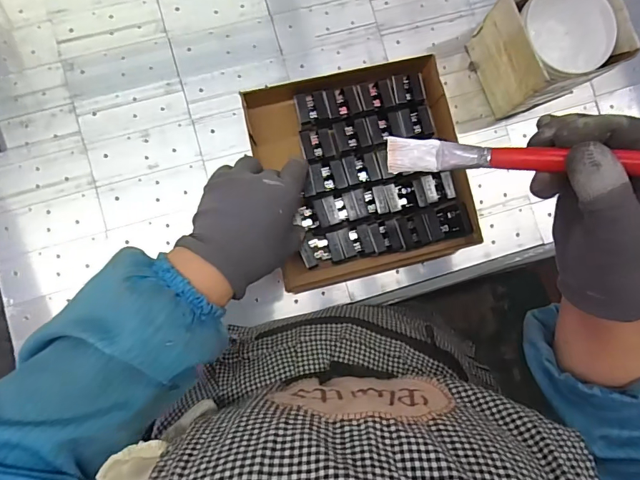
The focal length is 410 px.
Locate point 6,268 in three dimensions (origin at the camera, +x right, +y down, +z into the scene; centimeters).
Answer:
(-34.0, 3.0, 46.5)

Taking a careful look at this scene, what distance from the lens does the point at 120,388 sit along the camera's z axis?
0.278 m

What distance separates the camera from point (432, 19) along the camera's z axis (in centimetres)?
48.6

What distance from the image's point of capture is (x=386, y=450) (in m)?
0.212

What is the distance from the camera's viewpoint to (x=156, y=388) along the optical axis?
294 mm

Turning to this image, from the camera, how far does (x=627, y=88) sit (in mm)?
487

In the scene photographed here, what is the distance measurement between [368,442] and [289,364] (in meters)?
0.156

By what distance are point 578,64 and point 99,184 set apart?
551 mm

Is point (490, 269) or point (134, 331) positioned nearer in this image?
point (134, 331)

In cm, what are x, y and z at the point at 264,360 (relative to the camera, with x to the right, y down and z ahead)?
(-4.8, 10.6, 37.0)

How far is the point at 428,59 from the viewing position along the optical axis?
44.2 centimetres

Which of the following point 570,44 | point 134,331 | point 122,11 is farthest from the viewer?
point 122,11

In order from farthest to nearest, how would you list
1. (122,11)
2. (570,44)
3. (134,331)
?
(122,11) → (570,44) → (134,331)

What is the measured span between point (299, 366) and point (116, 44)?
0.417 m

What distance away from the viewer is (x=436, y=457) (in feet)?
0.684

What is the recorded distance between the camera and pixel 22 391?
0.267 metres

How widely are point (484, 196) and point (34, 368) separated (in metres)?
0.448

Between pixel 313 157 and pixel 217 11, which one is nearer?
pixel 313 157

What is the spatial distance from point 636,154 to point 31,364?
39.0 centimetres

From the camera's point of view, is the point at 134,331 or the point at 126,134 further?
the point at 126,134

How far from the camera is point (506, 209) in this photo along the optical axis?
47.0cm

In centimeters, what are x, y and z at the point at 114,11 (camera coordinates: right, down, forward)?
(-23.8, -26.7, 47.9)

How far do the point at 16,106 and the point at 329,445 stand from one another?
0.503 meters
